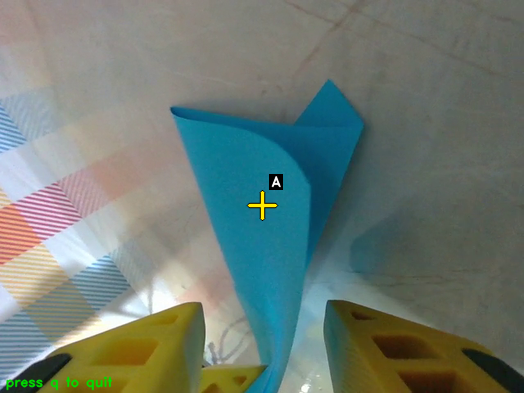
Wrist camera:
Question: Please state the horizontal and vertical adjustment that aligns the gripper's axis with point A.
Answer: 0.000 m to the left, 0.024 m up

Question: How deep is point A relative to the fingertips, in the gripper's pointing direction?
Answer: 0.024 m

